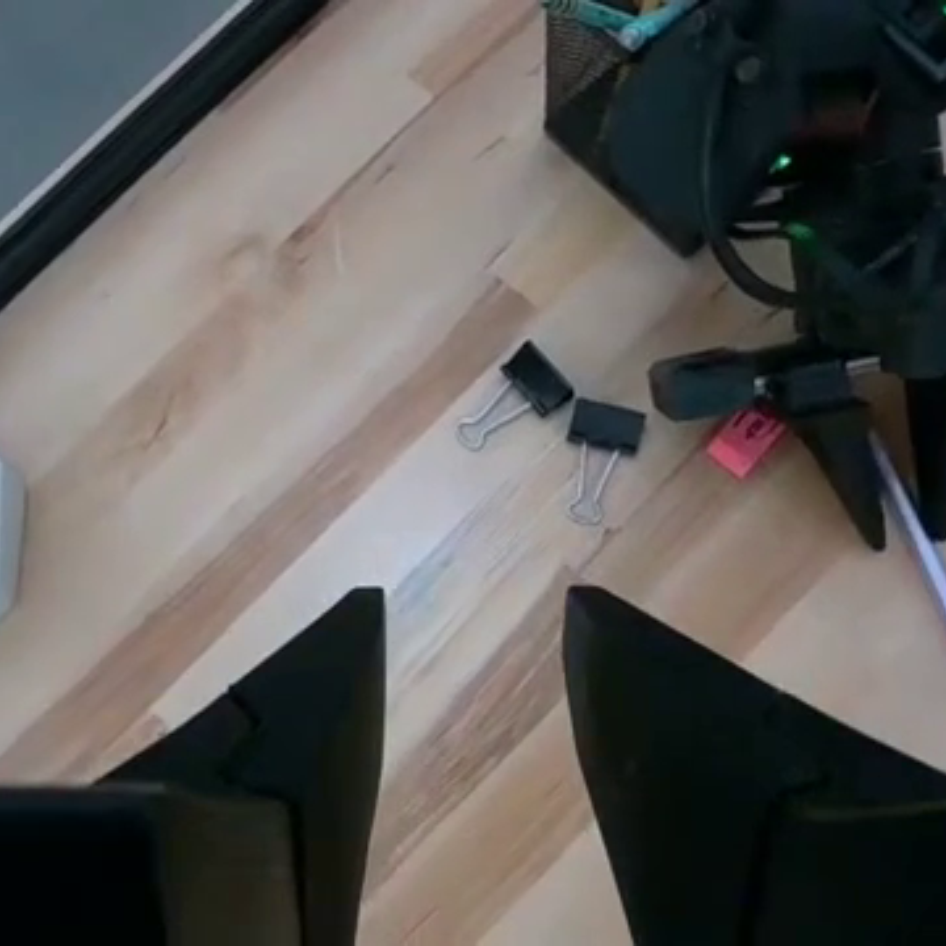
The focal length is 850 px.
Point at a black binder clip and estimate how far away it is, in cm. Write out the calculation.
Pixel: (534, 382)
Endpoints: (470, 448), (552, 366)
Apparent span = √((552 − 470)² + (448 − 366)²) = 116 px
Actual span ≈ 5.5 cm
Depth = focal length × actual span / apparent span = 850 × 5.5 / 116 = 40.3 cm
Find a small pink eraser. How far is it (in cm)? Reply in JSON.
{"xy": [750, 432], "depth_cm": 39.0}
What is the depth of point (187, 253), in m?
0.46
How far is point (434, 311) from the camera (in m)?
0.43
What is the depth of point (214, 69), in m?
0.47
